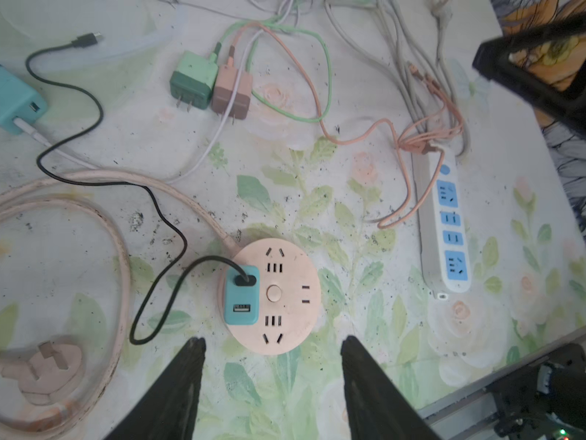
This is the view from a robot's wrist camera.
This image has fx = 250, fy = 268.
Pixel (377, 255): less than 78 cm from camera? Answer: yes
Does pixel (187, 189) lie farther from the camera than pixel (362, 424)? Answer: yes
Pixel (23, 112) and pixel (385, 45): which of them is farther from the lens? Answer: pixel (385, 45)
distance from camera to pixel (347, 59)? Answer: approximately 38.0 cm
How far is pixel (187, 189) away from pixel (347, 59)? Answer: approximately 30.5 cm
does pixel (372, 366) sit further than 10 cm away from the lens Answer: no
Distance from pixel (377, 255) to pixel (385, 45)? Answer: approximately 33.2 cm
